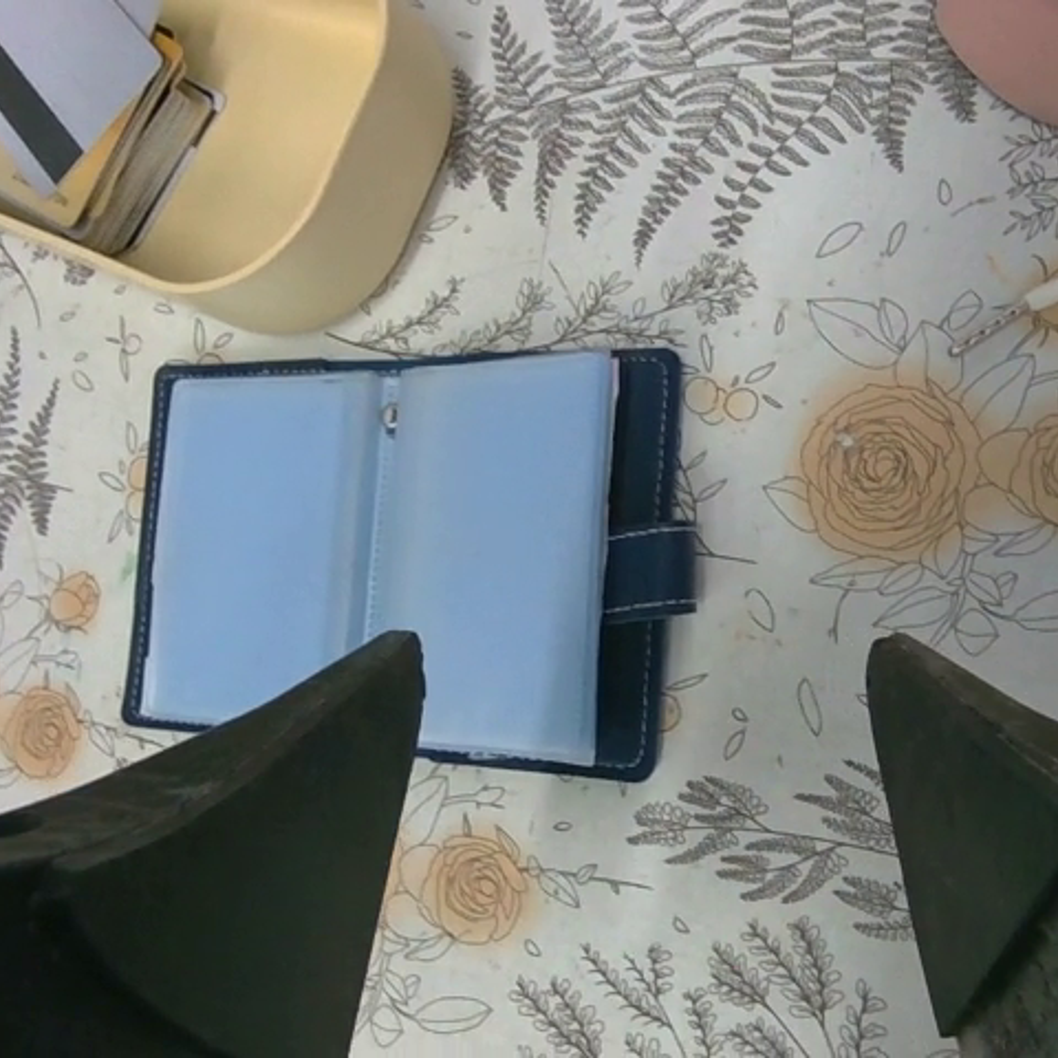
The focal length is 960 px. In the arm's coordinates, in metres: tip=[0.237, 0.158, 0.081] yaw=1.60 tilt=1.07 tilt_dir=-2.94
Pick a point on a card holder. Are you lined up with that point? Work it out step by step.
Card holder: at (466, 461)
Going straight down, the gripper lands at: (747, 669)
Gap right in the picture ≈ -0.065 m
Gap up in the picture ≈ 0.051 m
Picture right, in the arm's axes = (cos(yaw), sin(yaw)) = (cos(1.60), sin(1.60)) = (-0.029, 1.000)
Picture up, in the arm's axes = (-sin(yaw), cos(yaw)) = (-1.000, -0.029)
Move = gap right × picture right + gap up × picture up = -0.065 × (-0.029, 1.000) + 0.051 × (-1.000, -0.029) = (-0.049, -0.066) m
Goal = tip + move = (0.237, 0.158) + (-0.049, -0.066) = (0.188, 0.092) m
Distance to move = √((-0.049)² + (-0.066)²) = 0.082 m
Lined up (within 0.02 m)? 0.082 ≥ 0.02, so no
